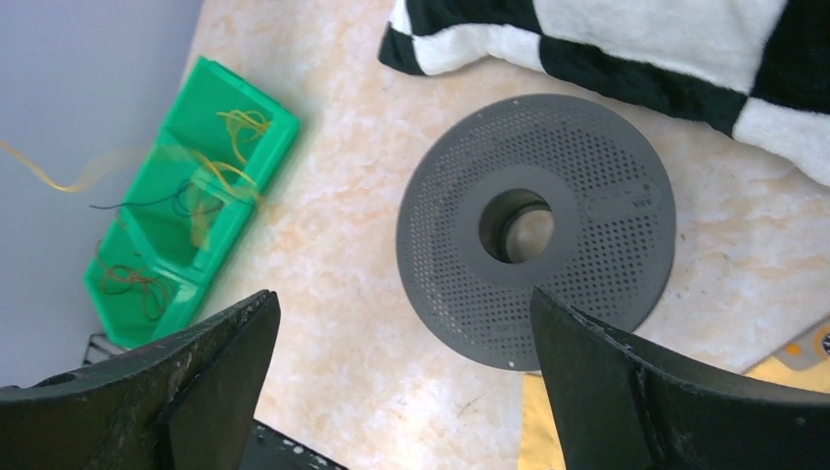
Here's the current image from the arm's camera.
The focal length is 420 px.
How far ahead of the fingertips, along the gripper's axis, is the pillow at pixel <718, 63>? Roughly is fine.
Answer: Around 6 inches
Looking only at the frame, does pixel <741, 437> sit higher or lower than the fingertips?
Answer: Lower
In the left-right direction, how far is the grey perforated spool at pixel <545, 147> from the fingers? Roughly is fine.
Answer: Right: 4 inches
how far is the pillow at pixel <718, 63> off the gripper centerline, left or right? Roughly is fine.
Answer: Right: 7 inches
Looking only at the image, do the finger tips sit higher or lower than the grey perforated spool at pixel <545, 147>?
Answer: Lower
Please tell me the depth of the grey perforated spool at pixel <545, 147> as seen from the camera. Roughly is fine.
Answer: Around 12 inches
